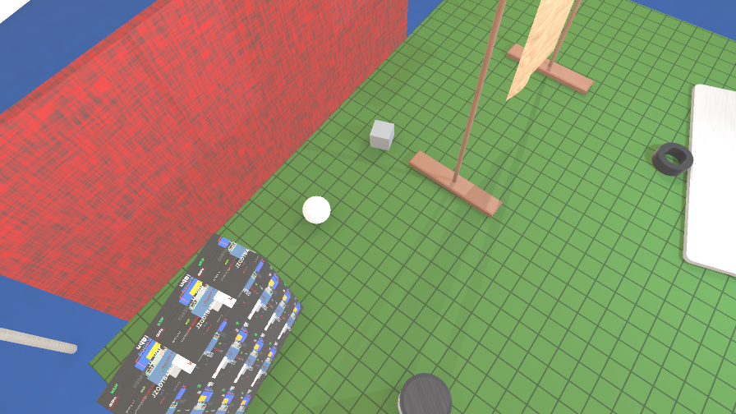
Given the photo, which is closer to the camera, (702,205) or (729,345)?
(729,345)

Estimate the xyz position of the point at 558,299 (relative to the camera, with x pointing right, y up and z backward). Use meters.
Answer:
(0.268, -0.130, -0.594)

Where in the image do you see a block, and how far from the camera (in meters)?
(382, 135), 0.695 meters

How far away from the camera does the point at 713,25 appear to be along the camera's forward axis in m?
1.813

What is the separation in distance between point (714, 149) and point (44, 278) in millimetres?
1144

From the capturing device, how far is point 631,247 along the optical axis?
623 mm

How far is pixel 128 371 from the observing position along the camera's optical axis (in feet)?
1.219

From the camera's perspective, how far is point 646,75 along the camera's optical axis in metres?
0.765

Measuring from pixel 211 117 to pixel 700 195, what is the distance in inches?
34.09

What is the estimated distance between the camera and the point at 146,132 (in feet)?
2.444

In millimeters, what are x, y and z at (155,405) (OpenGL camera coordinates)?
(-181, -169, -358)

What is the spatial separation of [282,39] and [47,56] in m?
1.687

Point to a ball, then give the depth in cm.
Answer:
(316, 209), 63.1 cm

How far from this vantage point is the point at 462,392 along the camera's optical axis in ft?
1.795

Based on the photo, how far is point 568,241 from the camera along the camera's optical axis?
63.1cm

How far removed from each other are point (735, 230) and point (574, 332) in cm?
29.2

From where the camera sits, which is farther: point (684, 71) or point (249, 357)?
point (684, 71)

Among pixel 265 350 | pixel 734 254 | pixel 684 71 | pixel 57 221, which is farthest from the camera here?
pixel 684 71

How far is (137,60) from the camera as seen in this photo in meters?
0.658

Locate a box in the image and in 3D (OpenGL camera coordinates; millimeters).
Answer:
(208, 338), at (-145, -119, -381)
